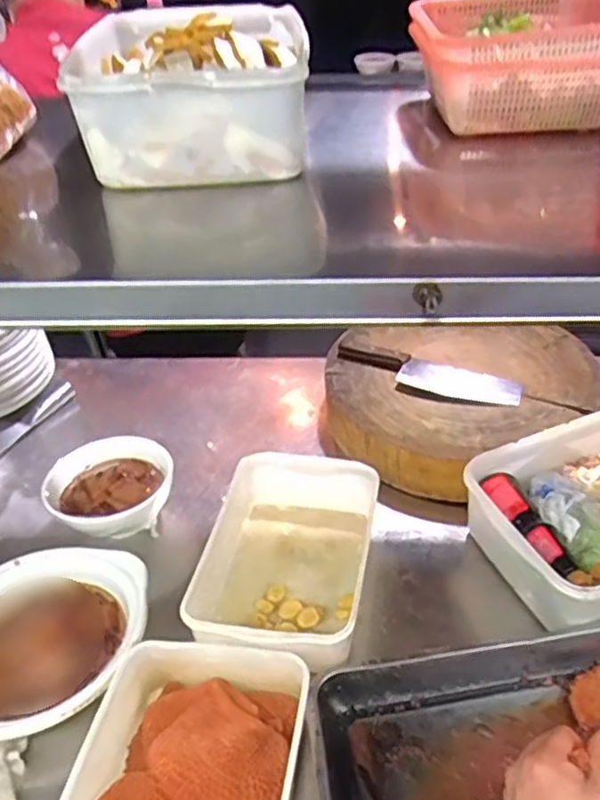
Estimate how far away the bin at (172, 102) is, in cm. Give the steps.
Endpoints: (57, 80), (307, 80)
True size ≈ 25.1 cm
Apparent size = 307 - 57 = 250 px
Focal length ≈ 680 px
Depth = focal length · true size / apparent size = 680 · 25.1 / 250 = 68.3 cm
